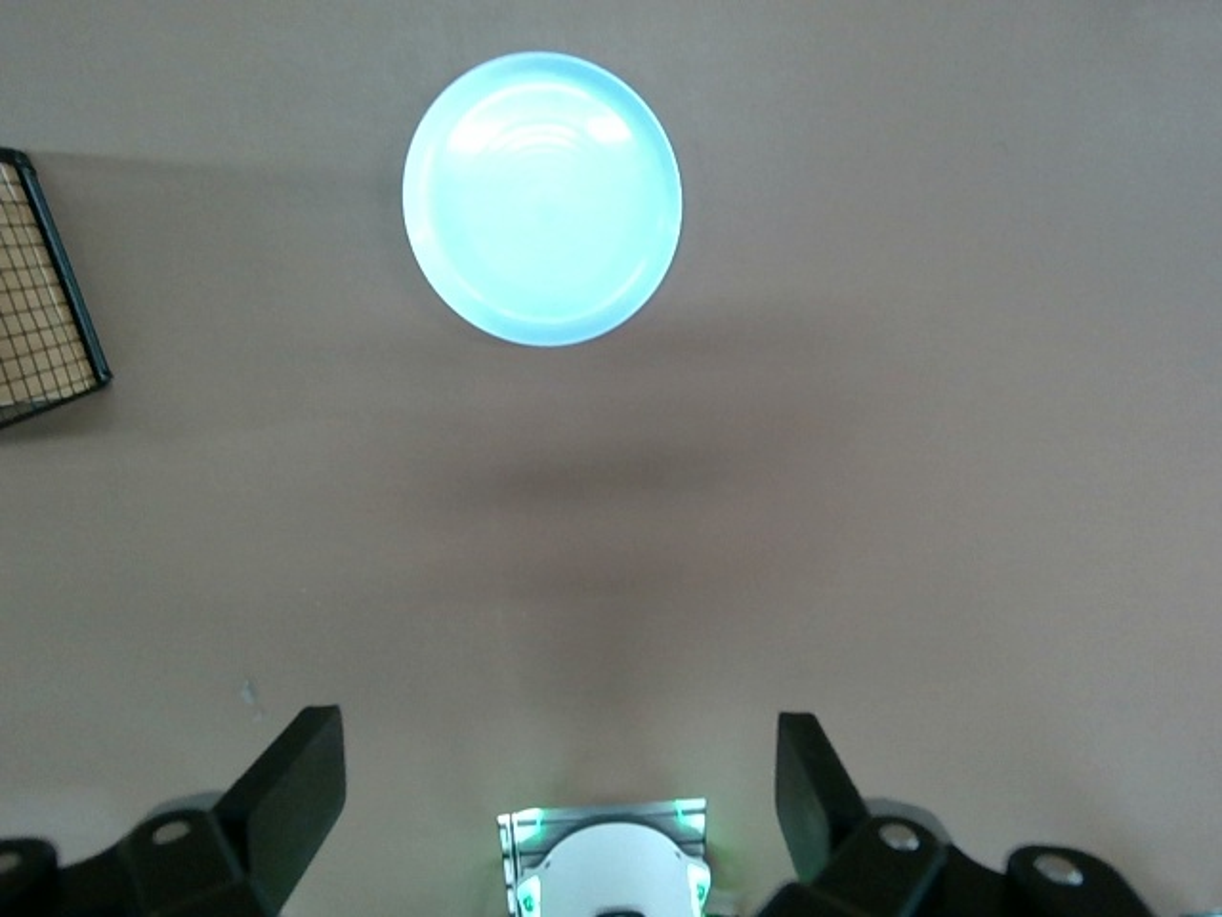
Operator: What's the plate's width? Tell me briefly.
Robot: The real-world width of the plate is close to 7.3 inches.
